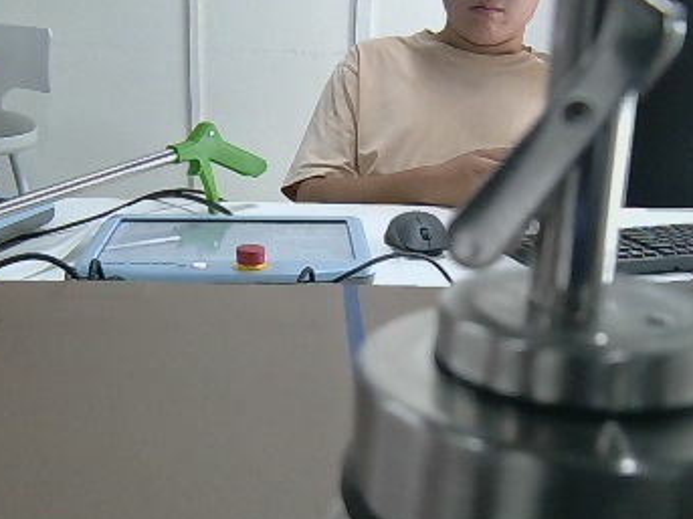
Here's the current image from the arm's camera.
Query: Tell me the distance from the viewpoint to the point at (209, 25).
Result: It's about 2482 mm away.
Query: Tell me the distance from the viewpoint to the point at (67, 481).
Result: It's about 396 mm away.
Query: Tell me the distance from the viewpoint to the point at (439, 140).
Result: It's about 1509 mm away.
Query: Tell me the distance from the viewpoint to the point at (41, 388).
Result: It's about 484 mm away.
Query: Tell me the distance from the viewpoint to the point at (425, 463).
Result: It's about 90 mm away.
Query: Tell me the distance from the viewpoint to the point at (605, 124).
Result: It's about 95 mm away.
